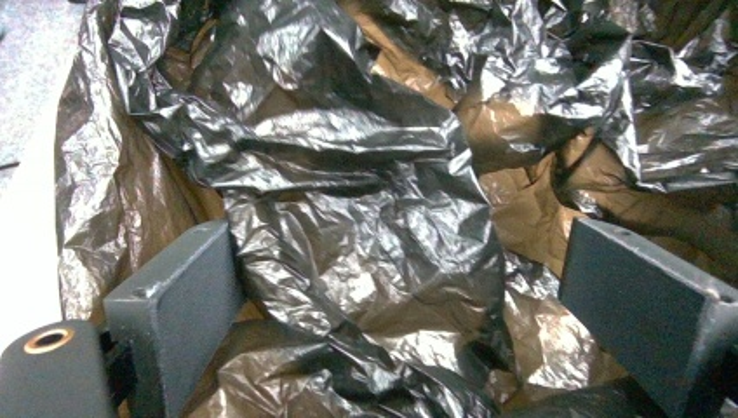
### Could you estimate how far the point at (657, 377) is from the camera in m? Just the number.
0.07

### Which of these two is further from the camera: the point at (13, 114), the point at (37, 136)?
point at (13, 114)

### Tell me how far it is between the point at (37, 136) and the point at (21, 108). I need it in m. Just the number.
1.24

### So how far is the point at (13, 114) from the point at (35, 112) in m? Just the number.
0.08

